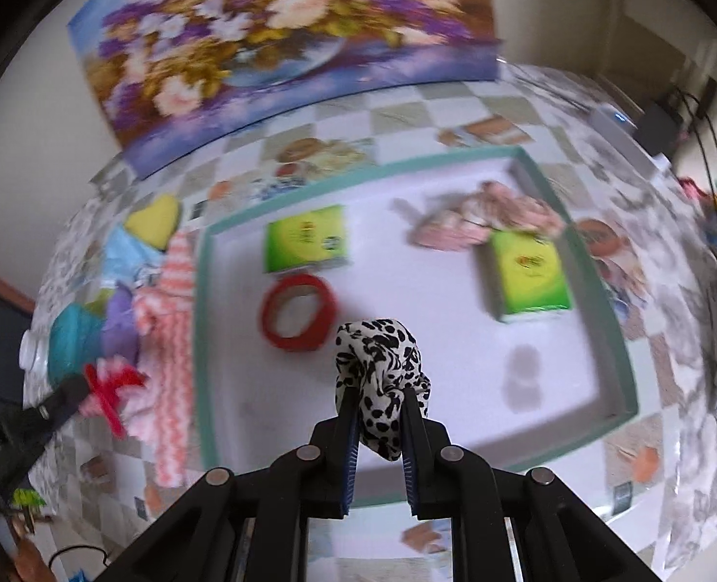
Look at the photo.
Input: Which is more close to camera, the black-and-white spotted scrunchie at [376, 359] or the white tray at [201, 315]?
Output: the black-and-white spotted scrunchie
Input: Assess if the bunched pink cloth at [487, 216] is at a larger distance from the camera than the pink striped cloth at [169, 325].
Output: nope
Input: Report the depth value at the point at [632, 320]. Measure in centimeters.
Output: 15.9 centimeters
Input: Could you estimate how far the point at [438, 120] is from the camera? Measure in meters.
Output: 0.277 meters
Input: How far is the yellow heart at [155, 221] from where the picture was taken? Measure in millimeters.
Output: 280 millimeters
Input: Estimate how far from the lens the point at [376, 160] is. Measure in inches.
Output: 10.5 inches
